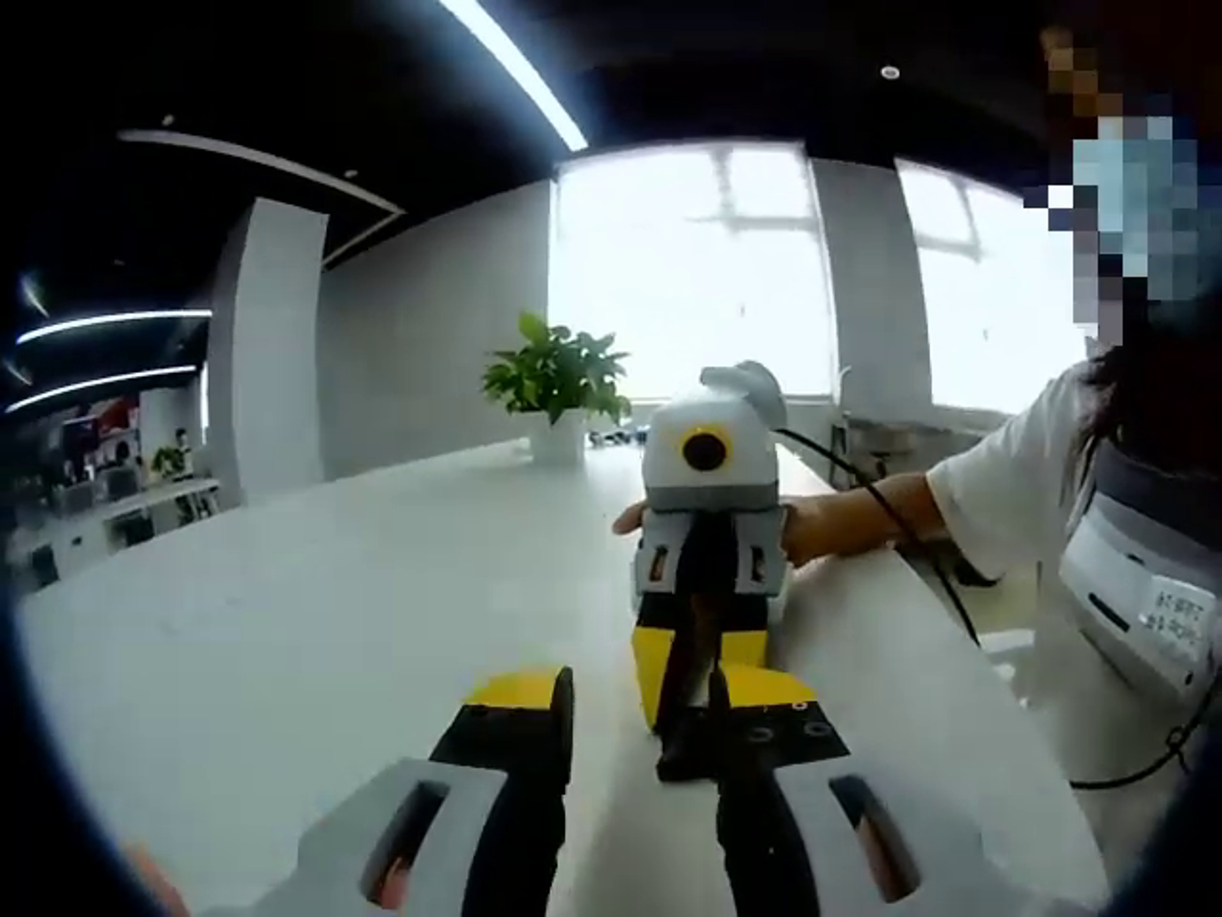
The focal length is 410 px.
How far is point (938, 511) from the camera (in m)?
0.30
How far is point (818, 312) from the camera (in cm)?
207.7
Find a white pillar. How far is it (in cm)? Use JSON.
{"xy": [287, 381], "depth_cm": 188.1}
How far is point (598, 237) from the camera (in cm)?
225.6
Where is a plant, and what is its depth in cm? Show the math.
Pixel: (562, 371)
Edges: (496, 356), (615, 387)
Size in the image = √((615 - 496)² + (387 - 356)²) = 123 px
True size ≈ 29.1 cm
Distance from the camera = focal length · true size / size in the image = 410 · 29.1 / 123 = 97.0 cm
